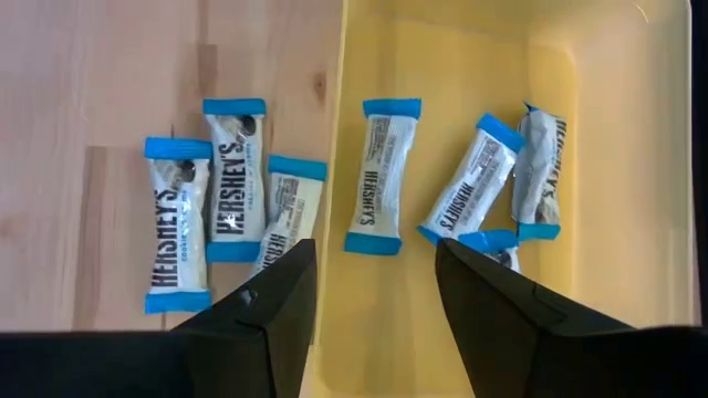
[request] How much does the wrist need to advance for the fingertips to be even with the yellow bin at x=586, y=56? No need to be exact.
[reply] 7in
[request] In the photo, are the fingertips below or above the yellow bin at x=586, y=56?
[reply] below
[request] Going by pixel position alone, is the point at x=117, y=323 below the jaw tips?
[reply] yes
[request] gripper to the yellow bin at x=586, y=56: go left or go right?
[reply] right
